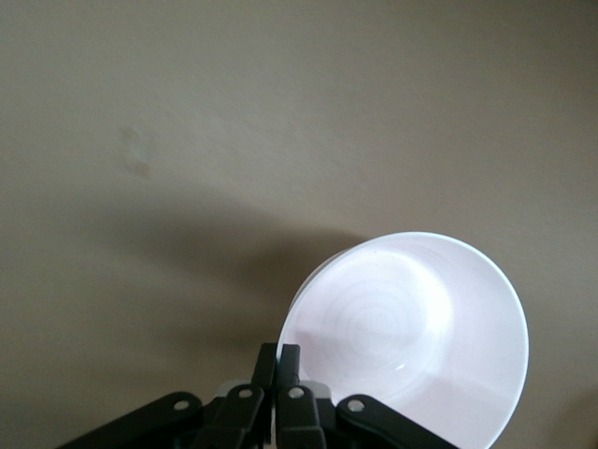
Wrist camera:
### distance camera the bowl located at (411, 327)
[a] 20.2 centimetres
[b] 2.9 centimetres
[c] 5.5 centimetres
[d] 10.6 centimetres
[a] 20.2 centimetres

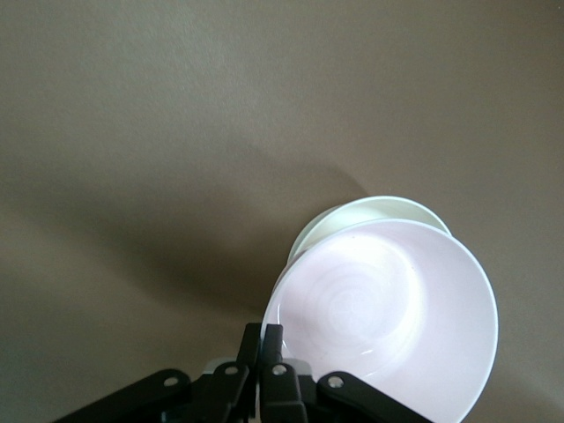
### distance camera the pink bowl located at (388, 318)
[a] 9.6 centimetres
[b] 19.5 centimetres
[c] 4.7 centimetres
[b] 19.5 centimetres

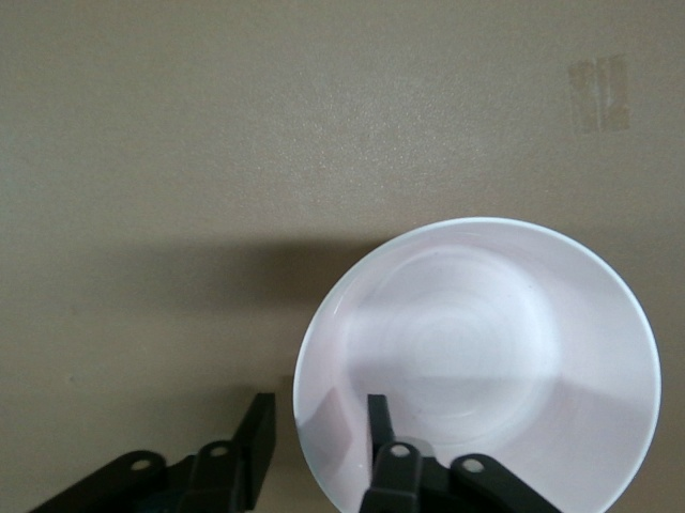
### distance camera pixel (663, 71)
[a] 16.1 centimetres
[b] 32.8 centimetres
[a] 16.1 centimetres

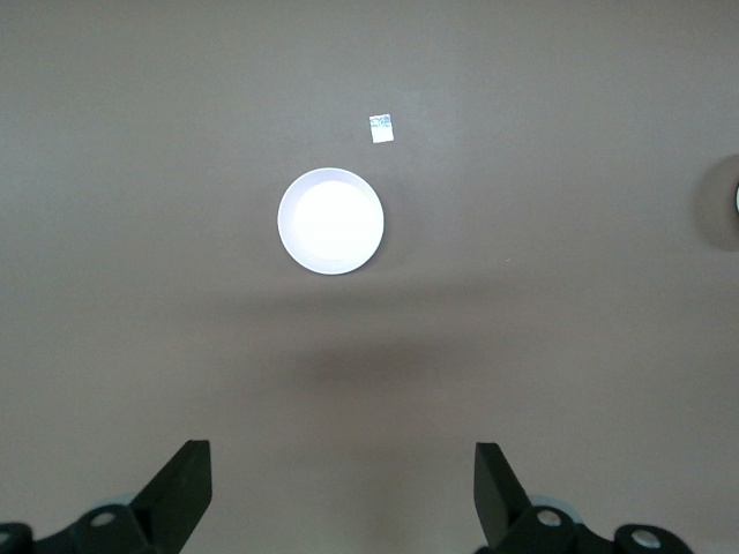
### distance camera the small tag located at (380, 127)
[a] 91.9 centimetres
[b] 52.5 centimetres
[b] 52.5 centimetres

